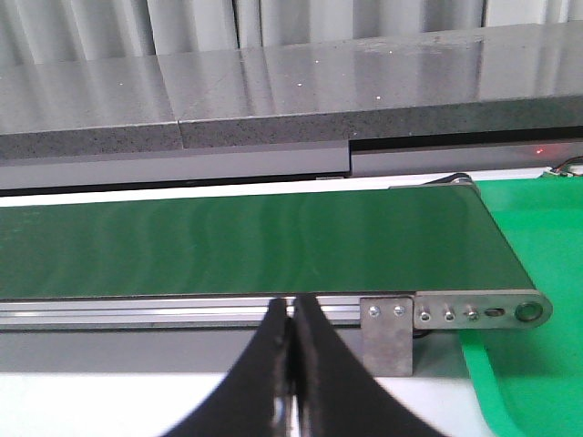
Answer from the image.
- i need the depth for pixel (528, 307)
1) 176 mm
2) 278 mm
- 2)
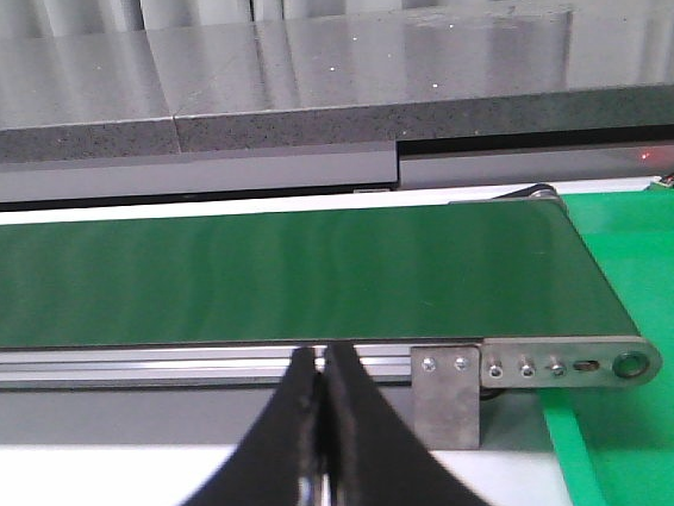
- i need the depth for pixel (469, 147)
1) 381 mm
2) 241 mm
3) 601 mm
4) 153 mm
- 3)
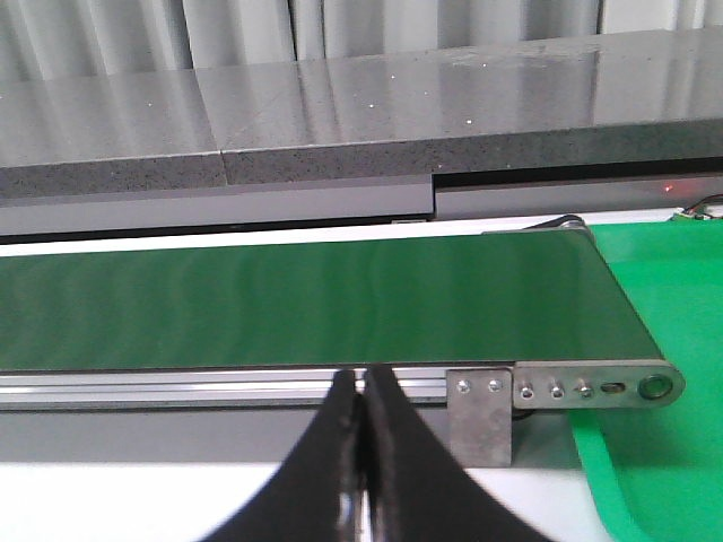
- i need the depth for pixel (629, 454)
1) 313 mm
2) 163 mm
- 1)
